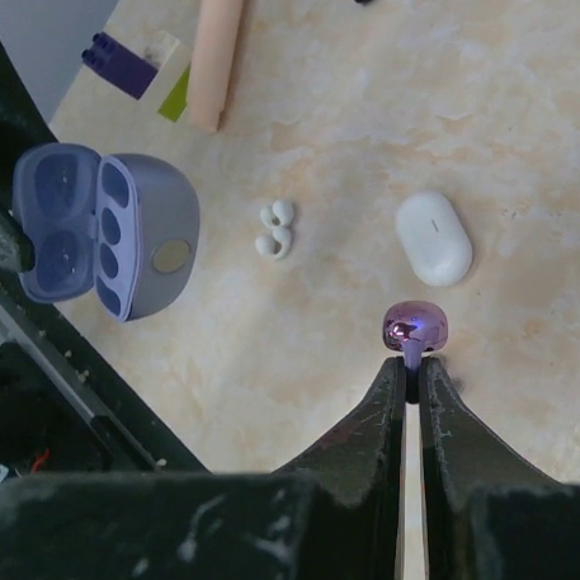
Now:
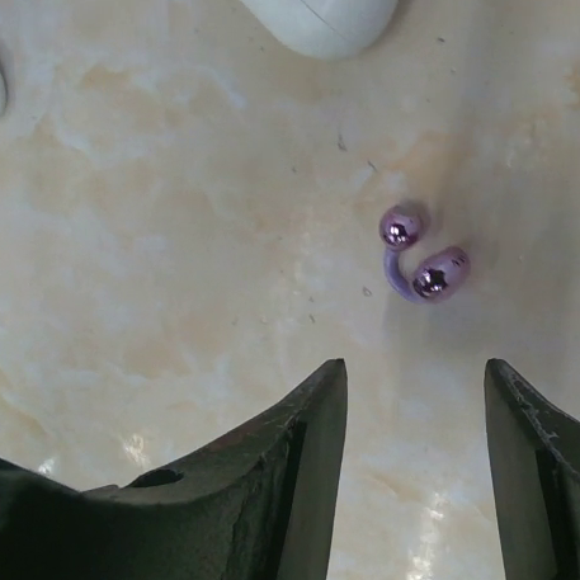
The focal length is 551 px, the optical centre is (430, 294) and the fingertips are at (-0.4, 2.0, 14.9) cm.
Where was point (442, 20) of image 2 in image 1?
[481, 286]
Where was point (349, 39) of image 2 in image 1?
[441, 282]
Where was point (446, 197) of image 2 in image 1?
[458, 358]
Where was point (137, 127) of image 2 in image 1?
[337, 284]
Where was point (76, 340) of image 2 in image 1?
[251, 371]
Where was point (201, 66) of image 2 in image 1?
[377, 269]
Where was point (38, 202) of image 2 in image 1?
[274, 300]
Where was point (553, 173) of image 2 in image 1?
[506, 362]
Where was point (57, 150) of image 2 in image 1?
[296, 281]
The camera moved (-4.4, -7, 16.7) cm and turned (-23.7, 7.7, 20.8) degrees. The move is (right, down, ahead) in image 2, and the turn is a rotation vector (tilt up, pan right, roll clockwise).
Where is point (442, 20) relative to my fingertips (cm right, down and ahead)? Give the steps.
In image 1: (481, 286)
Lens distortion: small
With the camera's turn undone = (481, 286) rotated by (23.7, -7.7, -20.8) degrees = (358, 42)
Shift in x = 358 - 442 = -84 px
Pixels from centre = 358 - 430 = -72 px
Depth = (focal length * move right - pixels from centre * move ahead) / shift = (551 * (-4.4) - (-72) * 16.7) / (-84) = (-2424.4 - (-1202.4)) / (-84) = -1222 / (-84) = 14.5 cm
Right of the camera = (x - centre x) * depth / focal length = (442 - 430) * 14.5 / 551 = 0.3 cm
Down from the camera = (y - centre y) * depth / focal length = (20 - 294) * 14.5 / 551 = -7.2 cm
Offset = (right, down, depth) - fingertips = (0.3, -7.2, 14.5) - (-0.4, 2.0, 14.9) = (0.7, -9.2, -0.4) cm
Is that point where the fingertips would close? no
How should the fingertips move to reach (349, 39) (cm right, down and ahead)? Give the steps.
In image 1: (441, 282)
Lens distortion: small
With the camera's turn undone = (441, 282) rotated by (23.7, -7.7, -20.8) degrees = (314, 53)
Shift in x = 314 - 349 = -35 px
Pixels from centre = 314 - 430 = -116 px
Depth = (focal length * move right - pixels from centre * move ahead) / shift = (551 * (-4.4) - (-116) * 16.7) / (-35) = (-2424.4 - (-1937.2)) / (-35) = -487.2 / (-35) = 13.9 cm
Right of the camera = (x - centre x) * depth / focal length = (349 - 430) * 13.9 / 551 = -2.0 cm
Down from the camera = (y - centre y) * depth / focal length = (39 - 294) * 13.9 / 551 = -6.4 cm
Offset = (right, down, depth) - fingertips = (-2.0, -6.4, 13.9) - (-0.4, 2.0, 14.9) = (-1.6, -8.4, -1.0) cm
Is that point where the fingertips would close? no
